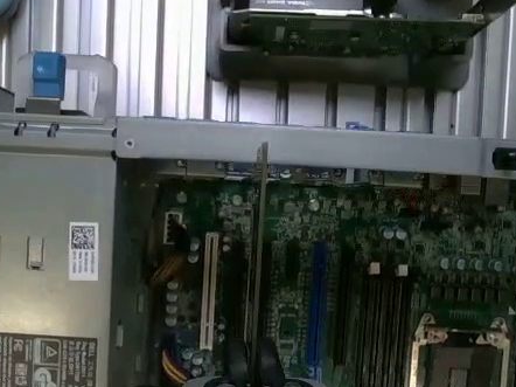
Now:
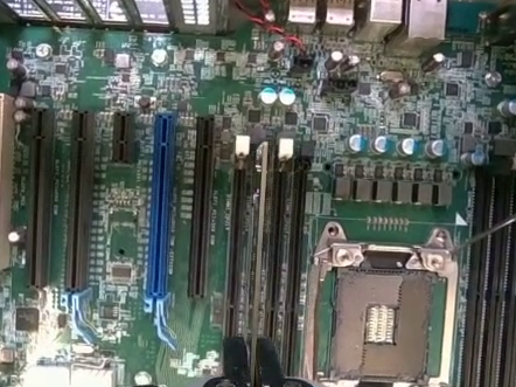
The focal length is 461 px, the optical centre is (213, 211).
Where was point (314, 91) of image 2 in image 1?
[416, 227]
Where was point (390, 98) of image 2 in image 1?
[465, 231]
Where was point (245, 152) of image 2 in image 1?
[377, 272]
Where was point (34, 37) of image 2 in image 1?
[230, 190]
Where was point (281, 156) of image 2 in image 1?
[400, 275]
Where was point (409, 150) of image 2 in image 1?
[479, 268]
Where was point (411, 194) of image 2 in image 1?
[480, 295]
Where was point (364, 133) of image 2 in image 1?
[450, 256]
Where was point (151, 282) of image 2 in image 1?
[310, 354]
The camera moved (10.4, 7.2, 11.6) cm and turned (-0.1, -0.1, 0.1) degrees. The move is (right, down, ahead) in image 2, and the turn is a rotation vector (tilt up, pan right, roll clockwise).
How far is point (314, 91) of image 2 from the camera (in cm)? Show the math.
In image 1: (416, 227)
Lens distortion: small
With the camera's turn undone = (416, 227) rotated by (0.1, 0.1, -0.1) degrees = (417, 226)
Parallax in y = 226 - 91 = 135 px
Pixels from centre = 226 - 211 = 15 px
Depth = (focal length * move down - pixels from centre * move ahead) / parallax = (461 * 7.2 - 15 * 11.6) / 135 = (3319.2 - 174) / 135 = 3145.2 / 135 = 23.3 cm
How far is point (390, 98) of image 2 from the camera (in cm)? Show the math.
In image 1: (465, 231)
Lens distortion: small
With the camera's turn undone = (465, 231) rotated by (0.1, 0.1, -0.1) degrees = (466, 230)
Parallax in y = 230 - 98 = 132 px
Pixels from centre = 230 - 211 = 19 px
Depth = (focal length * move down - pixels from centre * move ahead) / parallax = (461 * 7.2 - 19 * 11.6) / 132 = (3319.2 - 220.4) / 132 = 3098.8 / 132 = 23.5 cm
